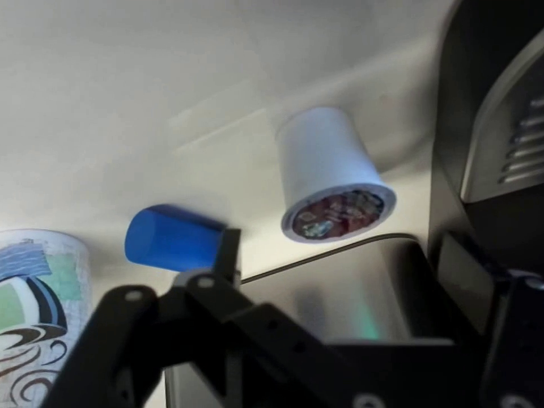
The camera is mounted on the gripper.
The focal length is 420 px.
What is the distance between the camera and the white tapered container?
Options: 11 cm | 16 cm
16 cm
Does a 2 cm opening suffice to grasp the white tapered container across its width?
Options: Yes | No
No
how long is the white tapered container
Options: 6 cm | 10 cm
6 cm
